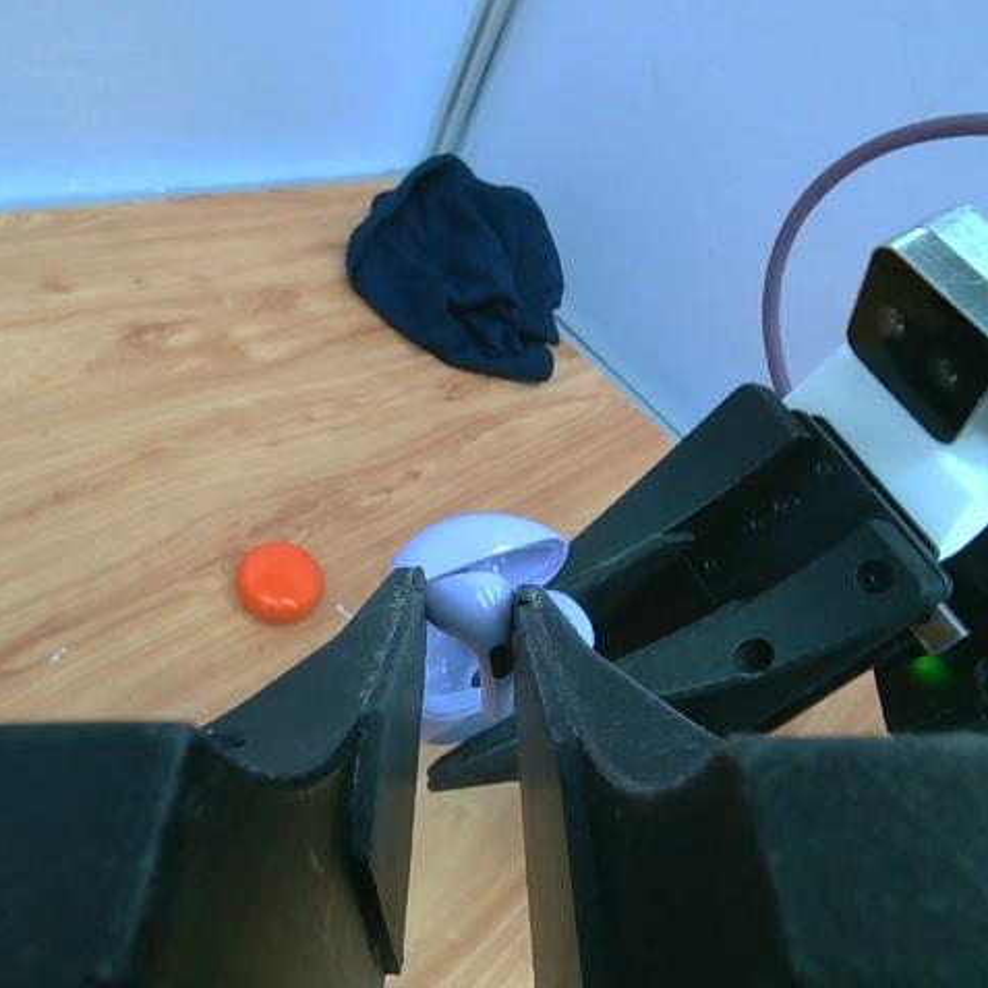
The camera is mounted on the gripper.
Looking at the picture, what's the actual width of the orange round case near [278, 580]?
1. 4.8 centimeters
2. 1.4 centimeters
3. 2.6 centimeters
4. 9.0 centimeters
1
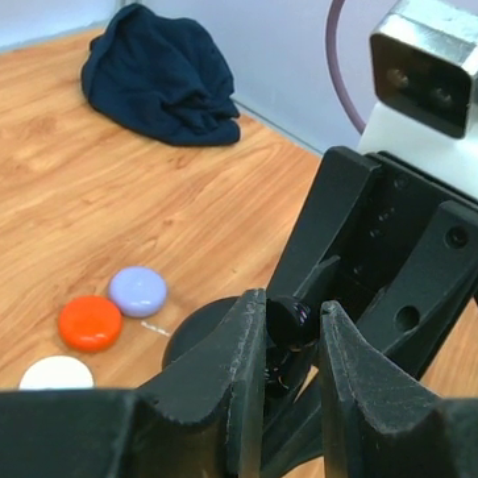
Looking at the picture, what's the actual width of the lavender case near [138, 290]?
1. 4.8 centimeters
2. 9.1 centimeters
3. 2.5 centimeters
1
